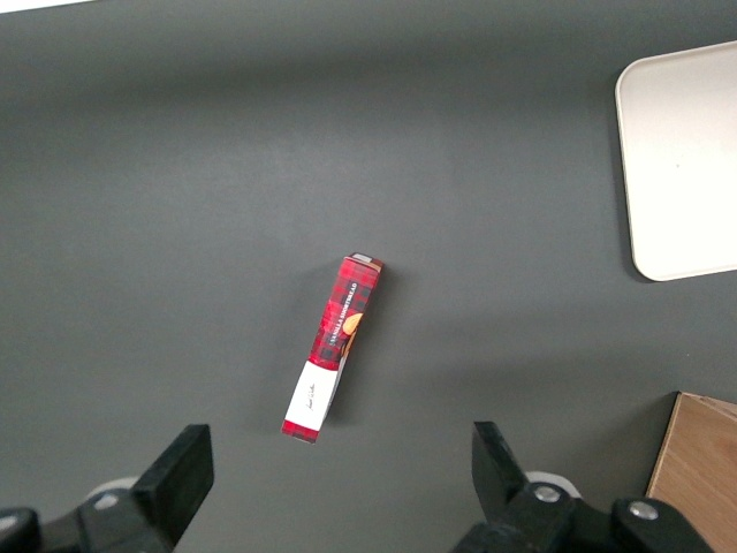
- Looking at this photo, what's the depth of the surface at (493, 342)?
- 22.1 in
- What's the depth of the surface at (552, 65) in this frame?
- 20.6 in
- Depth to the surface at (22, 366), please.
- 23.2 in
- For this image, determine the depth of the surface at (106, 300).
- 22.7 in
